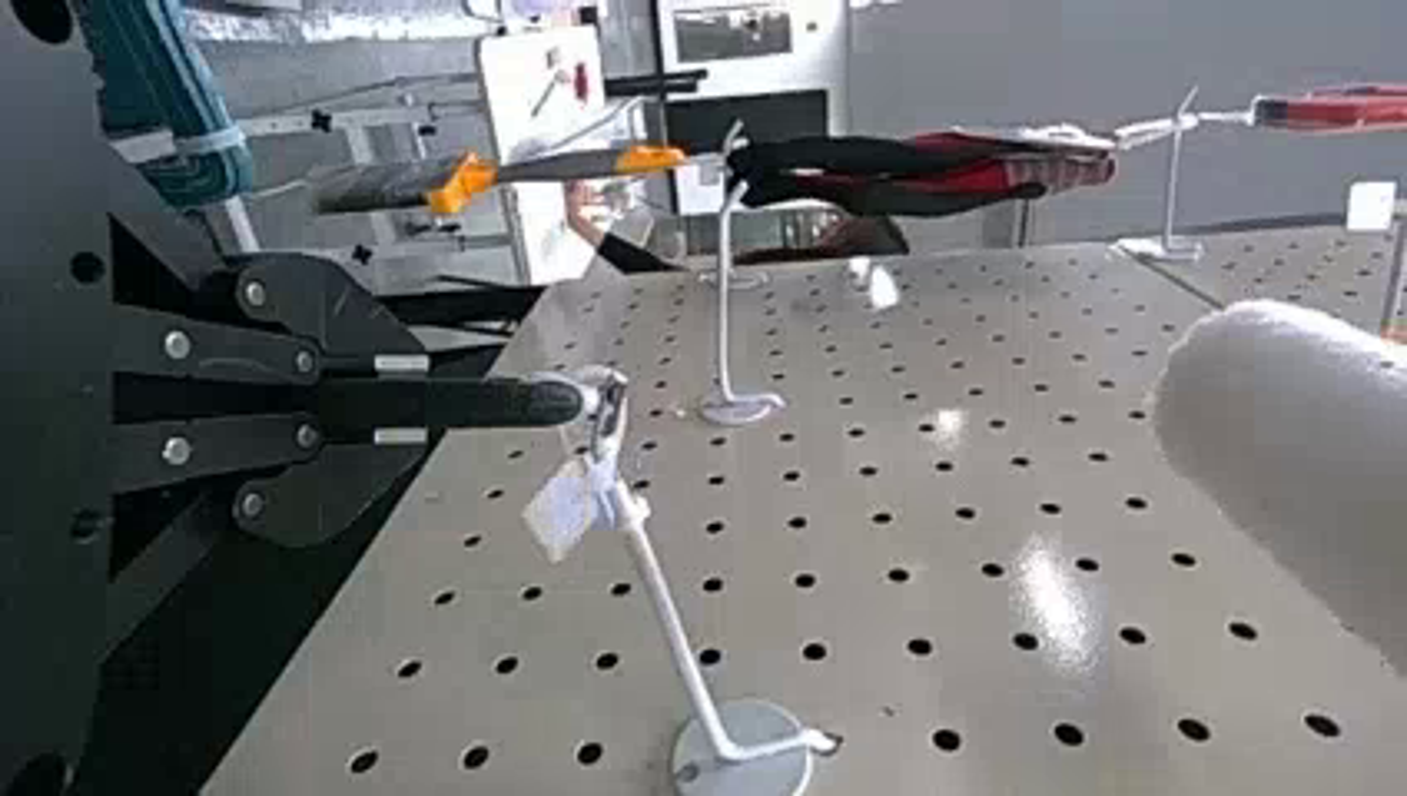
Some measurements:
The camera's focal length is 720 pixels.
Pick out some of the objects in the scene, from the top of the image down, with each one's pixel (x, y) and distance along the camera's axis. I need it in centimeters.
1. red handled tool: [1312, 104], 42.2 cm
2. white metal stand: [1169, 247], 46.8 cm
3. white paper tag: [884, 293], 44.5 cm
4. white metal stand: [731, 409], 32.4 cm
5. white cylinder: [1292, 419], 12.2 cm
6. white metal stand: [741, 747], 17.1 cm

